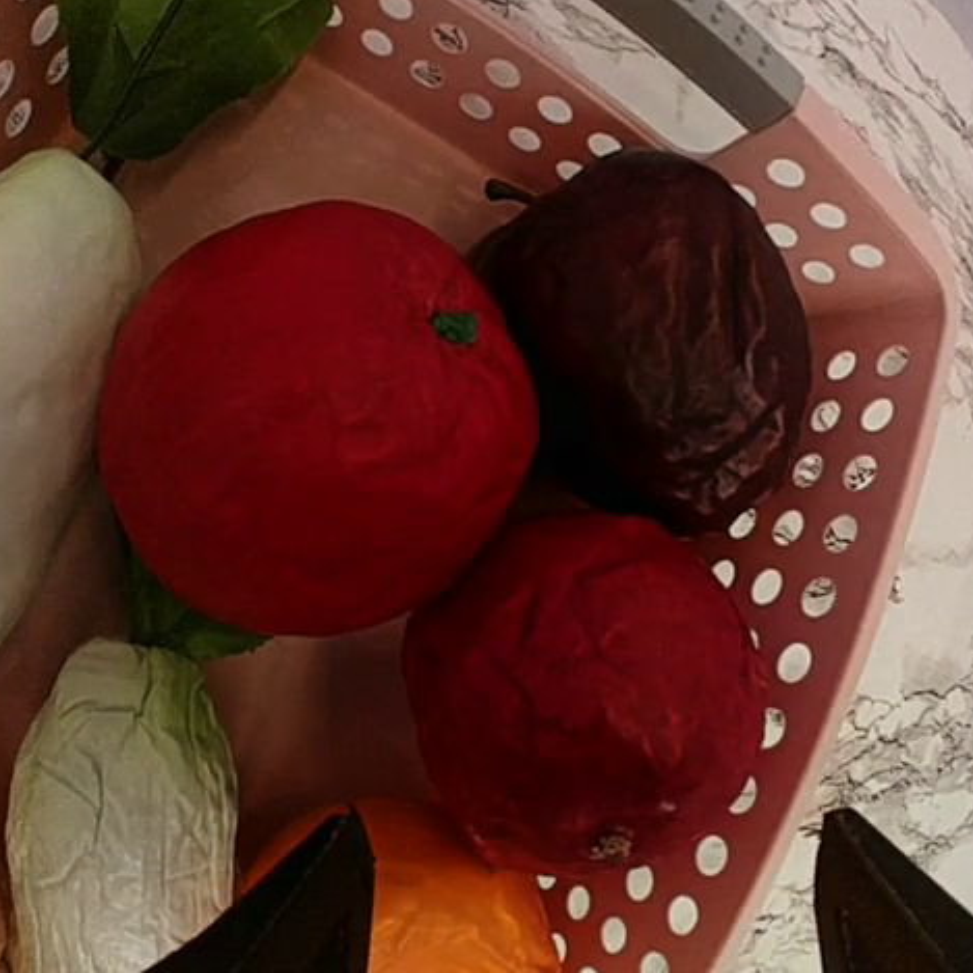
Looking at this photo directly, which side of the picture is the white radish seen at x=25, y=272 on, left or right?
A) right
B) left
B) left

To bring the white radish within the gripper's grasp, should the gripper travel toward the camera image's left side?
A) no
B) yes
B) yes

